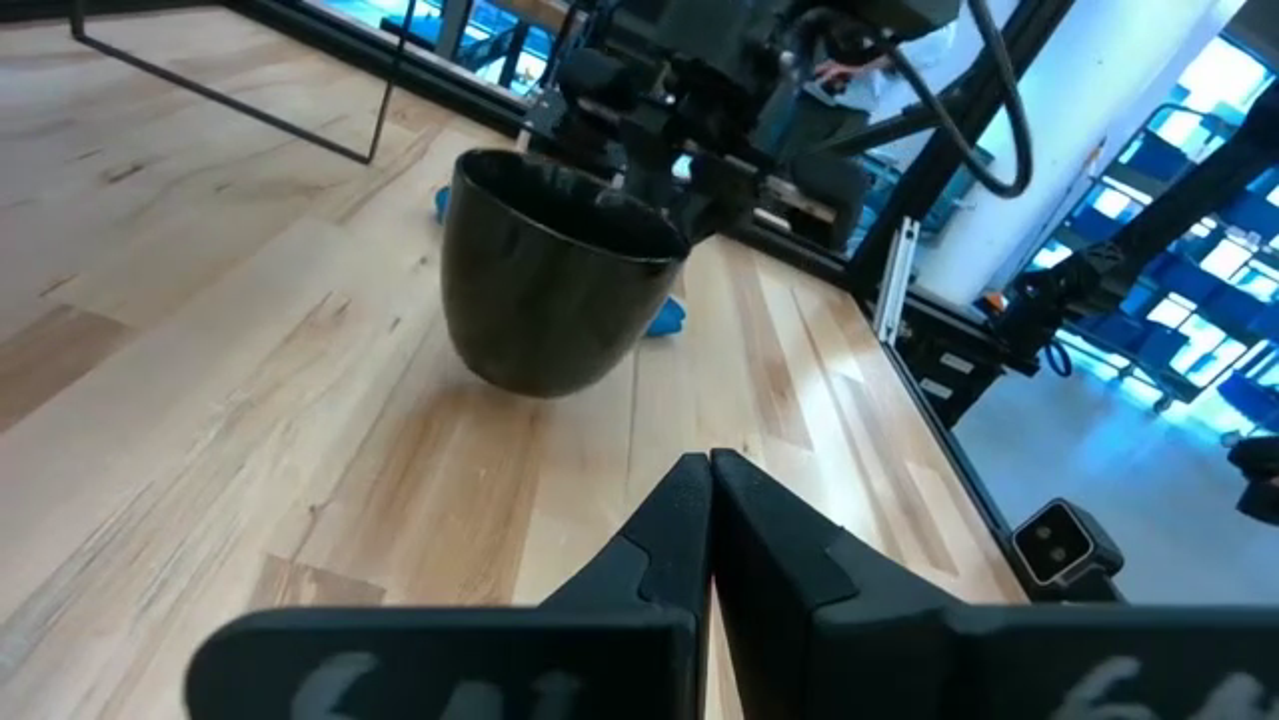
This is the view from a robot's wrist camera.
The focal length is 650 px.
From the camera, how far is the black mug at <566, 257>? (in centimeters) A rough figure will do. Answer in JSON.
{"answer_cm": 26}
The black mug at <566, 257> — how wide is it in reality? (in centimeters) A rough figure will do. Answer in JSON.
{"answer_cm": 10}
